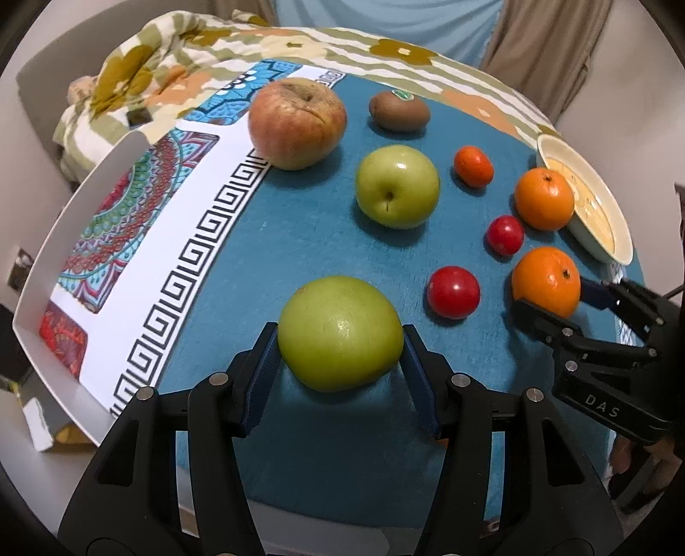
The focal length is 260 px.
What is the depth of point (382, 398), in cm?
12.5
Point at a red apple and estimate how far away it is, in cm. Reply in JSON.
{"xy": [296, 118], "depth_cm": 14.1}
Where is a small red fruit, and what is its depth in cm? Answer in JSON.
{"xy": [453, 292], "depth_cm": 13.3}
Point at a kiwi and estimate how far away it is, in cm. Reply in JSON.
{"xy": [396, 110], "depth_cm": 20.3}
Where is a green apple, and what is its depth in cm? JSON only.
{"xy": [341, 336], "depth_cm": 8.8}
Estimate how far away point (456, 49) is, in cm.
101.0
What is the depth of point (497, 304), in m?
0.158
